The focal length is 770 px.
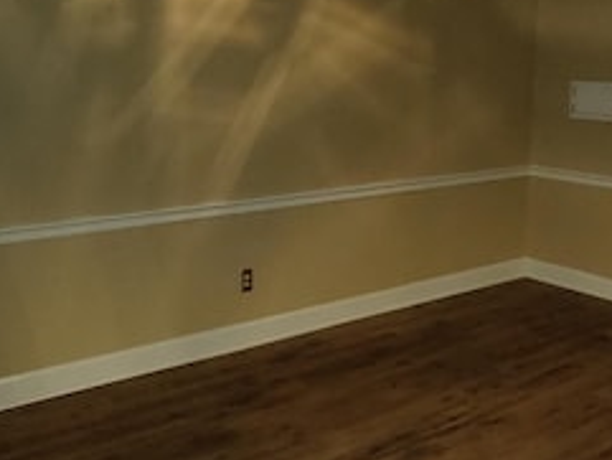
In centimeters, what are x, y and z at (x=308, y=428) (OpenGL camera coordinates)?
(2, -74, -293)

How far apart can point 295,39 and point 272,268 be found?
43.4 inches

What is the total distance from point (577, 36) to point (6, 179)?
3.15m

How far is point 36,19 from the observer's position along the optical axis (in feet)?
9.73

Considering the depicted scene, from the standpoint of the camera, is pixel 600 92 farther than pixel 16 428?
Yes

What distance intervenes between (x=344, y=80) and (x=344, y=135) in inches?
11.1

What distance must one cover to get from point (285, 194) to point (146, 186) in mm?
715

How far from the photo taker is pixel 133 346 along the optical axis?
3.44 metres

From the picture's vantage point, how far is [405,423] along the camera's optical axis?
2.94m

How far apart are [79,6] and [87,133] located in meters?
0.49

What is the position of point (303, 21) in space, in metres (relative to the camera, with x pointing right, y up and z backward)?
(0.00, 0.99, -3.64)

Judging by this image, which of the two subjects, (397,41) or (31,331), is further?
(397,41)

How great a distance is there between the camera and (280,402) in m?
3.16

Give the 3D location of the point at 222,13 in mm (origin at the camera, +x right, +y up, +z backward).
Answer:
(-355, 948, -3392)

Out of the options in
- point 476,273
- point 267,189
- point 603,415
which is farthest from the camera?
point 476,273

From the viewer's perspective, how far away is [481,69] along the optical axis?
4.36 meters

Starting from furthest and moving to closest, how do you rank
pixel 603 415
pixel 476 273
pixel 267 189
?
1. pixel 476 273
2. pixel 267 189
3. pixel 603 415

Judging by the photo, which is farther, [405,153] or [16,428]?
[405,153]

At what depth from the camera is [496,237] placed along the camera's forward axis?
4.67 meters

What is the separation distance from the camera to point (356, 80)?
3.88 meters

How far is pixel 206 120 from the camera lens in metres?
3.44

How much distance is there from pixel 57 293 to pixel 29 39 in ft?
3.26

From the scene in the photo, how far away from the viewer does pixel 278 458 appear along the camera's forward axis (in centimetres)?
272
